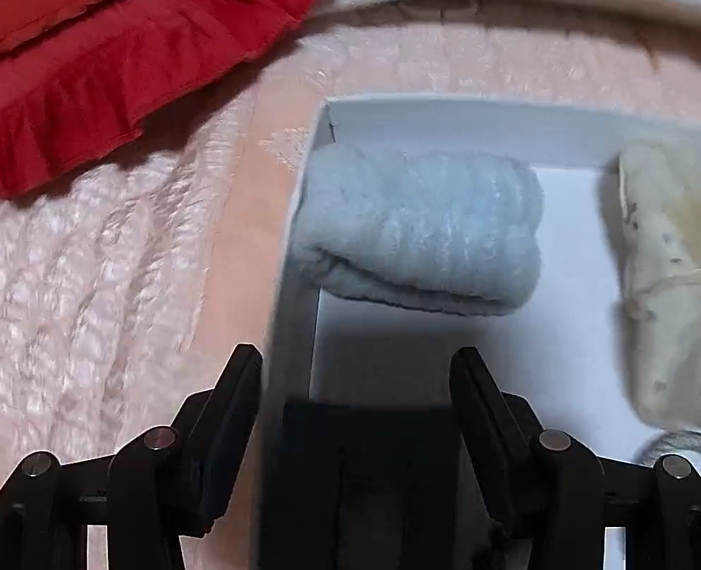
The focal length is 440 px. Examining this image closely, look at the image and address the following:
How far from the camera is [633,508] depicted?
61 millimetres

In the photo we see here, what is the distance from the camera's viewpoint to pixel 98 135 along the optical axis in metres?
0.170

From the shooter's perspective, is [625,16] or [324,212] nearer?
[324,212]

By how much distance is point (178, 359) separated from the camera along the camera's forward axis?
0.477 feet

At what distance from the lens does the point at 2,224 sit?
7.47 inches

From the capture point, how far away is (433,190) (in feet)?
0.411

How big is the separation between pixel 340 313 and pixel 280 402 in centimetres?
4.6

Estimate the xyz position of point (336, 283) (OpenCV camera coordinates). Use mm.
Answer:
(-5, 0, 145)

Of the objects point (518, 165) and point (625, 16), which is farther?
point (625, 16)

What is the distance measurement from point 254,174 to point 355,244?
0.232 ft

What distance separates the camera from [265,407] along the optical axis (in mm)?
110

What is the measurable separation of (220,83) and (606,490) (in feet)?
0.720

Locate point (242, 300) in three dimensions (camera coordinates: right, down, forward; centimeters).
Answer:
(-3.8, 0.6, 15.3)

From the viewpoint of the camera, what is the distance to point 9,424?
0.468ft

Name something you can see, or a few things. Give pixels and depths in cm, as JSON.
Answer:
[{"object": "light blue scrunchie", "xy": [419, 231], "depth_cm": 12.3}, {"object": "dark blue box", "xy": [362, 506], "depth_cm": 10.5}]

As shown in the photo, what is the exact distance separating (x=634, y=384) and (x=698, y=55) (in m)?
0.276

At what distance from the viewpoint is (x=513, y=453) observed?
0.076 meters
